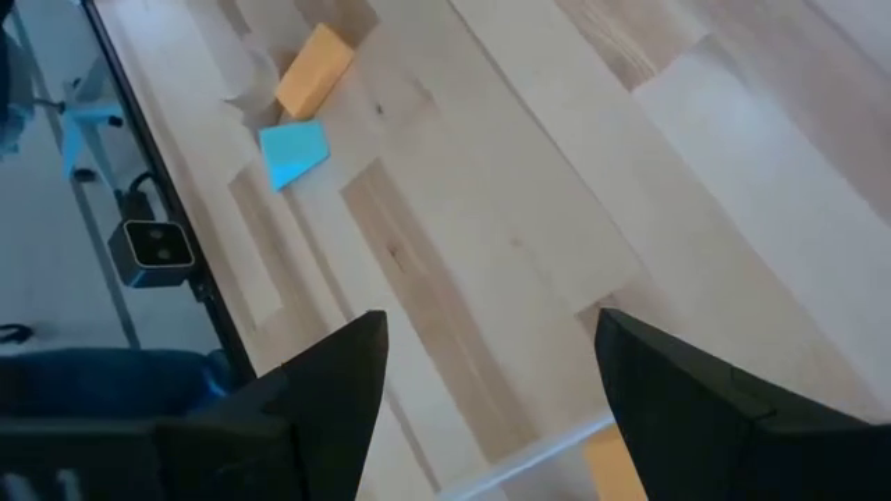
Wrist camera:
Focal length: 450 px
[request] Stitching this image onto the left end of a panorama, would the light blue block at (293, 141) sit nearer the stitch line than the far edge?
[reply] no
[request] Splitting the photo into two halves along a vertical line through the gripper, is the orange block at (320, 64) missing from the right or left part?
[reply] right
